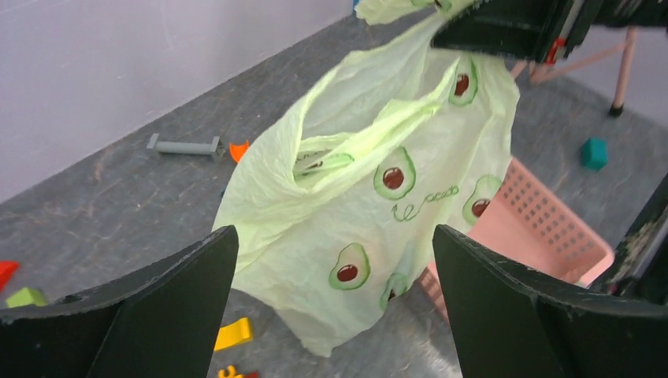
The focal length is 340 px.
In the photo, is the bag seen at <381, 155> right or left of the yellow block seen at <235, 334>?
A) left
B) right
B)
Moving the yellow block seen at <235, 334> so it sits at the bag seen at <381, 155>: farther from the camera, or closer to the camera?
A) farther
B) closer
B)
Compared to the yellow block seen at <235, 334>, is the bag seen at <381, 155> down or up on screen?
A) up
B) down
A)
